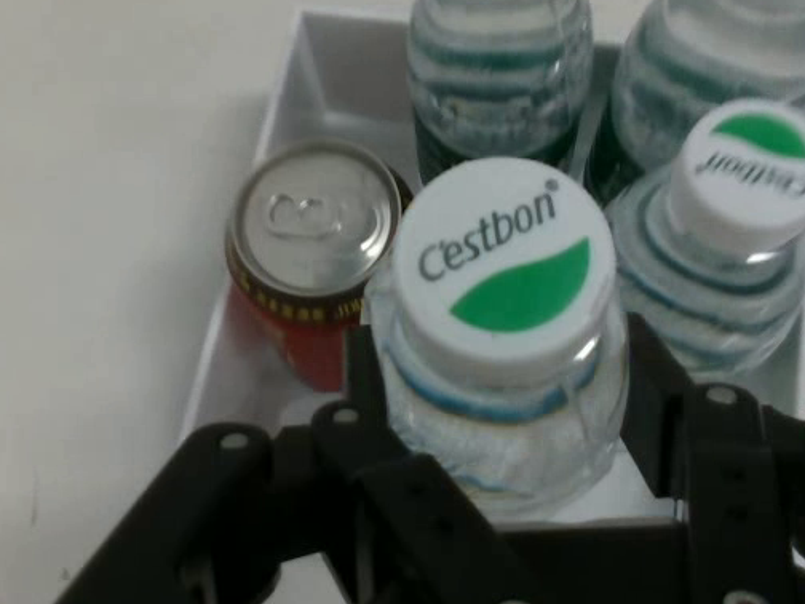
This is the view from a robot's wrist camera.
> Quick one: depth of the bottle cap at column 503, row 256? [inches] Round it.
The depth is 6 in.
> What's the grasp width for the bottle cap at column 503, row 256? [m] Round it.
I'd estimate 0.03 m.
